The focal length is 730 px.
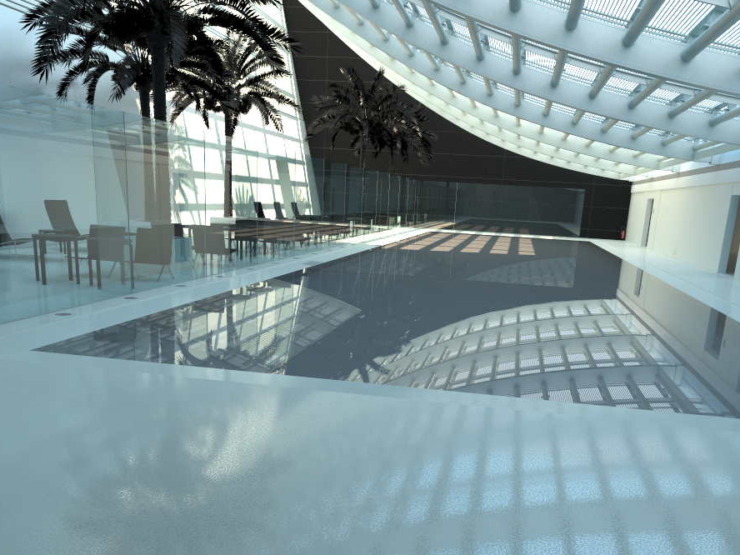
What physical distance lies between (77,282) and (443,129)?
35582mm

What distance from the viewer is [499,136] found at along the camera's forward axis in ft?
120

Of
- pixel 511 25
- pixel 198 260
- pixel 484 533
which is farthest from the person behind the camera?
pixel 198 260

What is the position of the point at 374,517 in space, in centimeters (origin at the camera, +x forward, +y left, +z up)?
(377, -2, -128)

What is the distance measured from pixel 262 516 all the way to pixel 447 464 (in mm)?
1407

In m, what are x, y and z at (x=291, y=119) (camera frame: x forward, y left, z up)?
(42.68, 4.34, 8.57)

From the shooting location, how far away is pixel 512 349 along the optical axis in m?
8.86

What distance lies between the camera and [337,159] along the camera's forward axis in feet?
148

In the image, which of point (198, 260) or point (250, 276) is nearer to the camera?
point (198, 260)

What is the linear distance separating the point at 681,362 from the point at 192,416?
5.95m

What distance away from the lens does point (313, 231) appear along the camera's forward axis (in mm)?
21667

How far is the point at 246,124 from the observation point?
116 feet

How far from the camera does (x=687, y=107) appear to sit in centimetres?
1629

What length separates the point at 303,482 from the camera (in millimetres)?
4229

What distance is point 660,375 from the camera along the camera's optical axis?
7.82 m

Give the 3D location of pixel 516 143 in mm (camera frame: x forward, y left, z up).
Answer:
(36572, -7066, 6324)

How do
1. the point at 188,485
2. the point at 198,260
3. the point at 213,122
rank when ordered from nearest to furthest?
the point at 188,485 < the point at 198,260 < the point at 213,122

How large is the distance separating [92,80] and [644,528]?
61.5 ft

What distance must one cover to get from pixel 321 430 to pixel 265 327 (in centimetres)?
445

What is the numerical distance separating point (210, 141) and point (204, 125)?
14.4m

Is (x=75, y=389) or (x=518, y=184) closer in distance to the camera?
(x=75, y=389)

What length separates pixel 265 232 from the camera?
17.6 metres

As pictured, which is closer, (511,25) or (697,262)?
(511,25)
